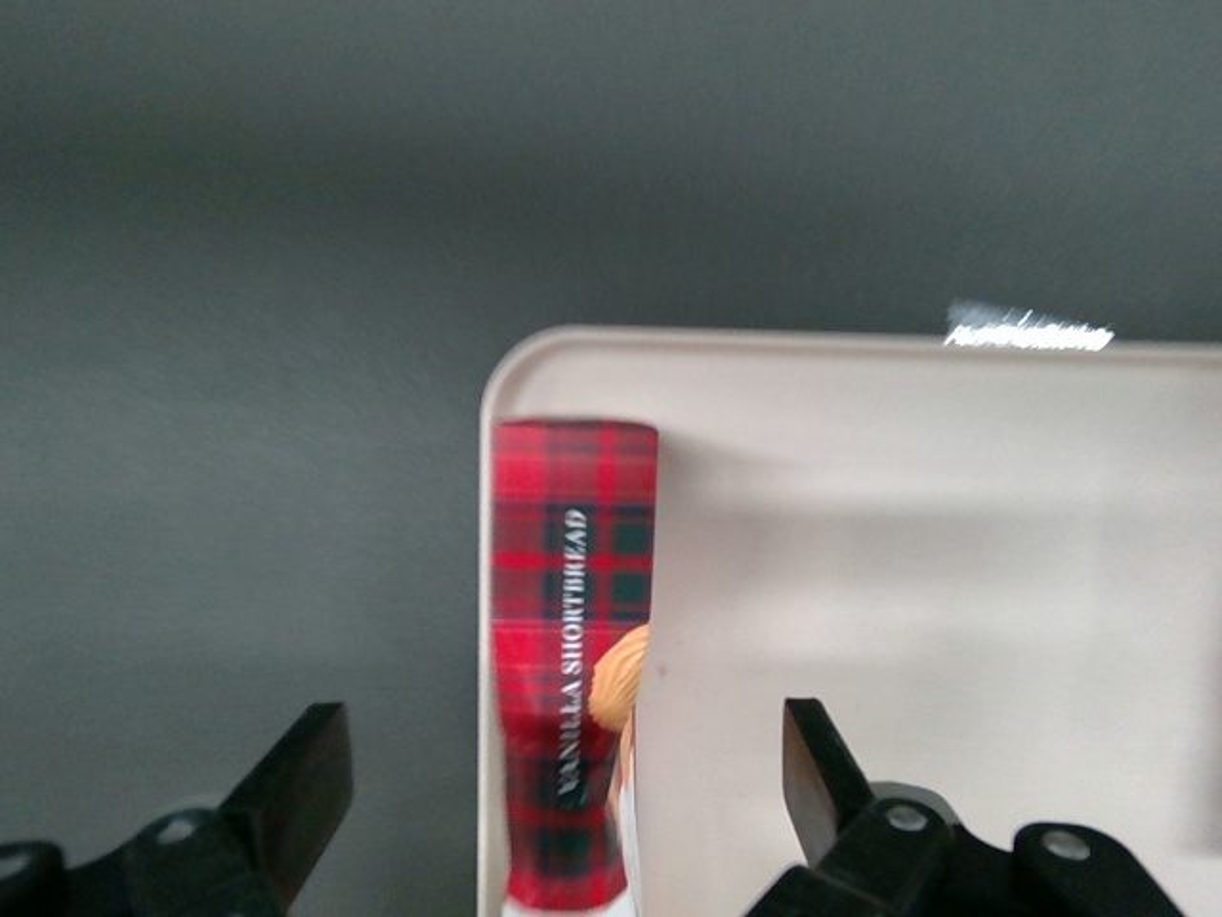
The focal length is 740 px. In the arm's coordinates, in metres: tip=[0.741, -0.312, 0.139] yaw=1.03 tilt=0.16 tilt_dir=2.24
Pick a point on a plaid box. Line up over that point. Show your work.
Plaid box: at (569, 631)
Spot straight below the gripper: (562, 680)
Gap right in the picture: about 0.002 m
Gap up in the picture: about 0.012 m
Picture right, in the arm's axes = (cos(yaw), sin(yaw)) = (cos(1.03), sin(1.03)) = (0.515, 0.857)
Picture up, in the arm's axes = (-sin(yaw), cos(yaw)) = (-0.857, 0.515)
Move = gap right * picture right + gap up * picture up = 0.002 * (0.515, 0.857) + 0.012 * (-0.857, 0.515) = (-0.009, 0.008) m
Target = tip + move = (0.741, -0.312) + (-0.009, 0.008) = (0.732, -0.304) m
Length of the move = sqrt((-0.009)^2 + 0.008^2) = 0.012 m
Lined up already (within 0.02 m)? 0.012 < 0.02, so yes
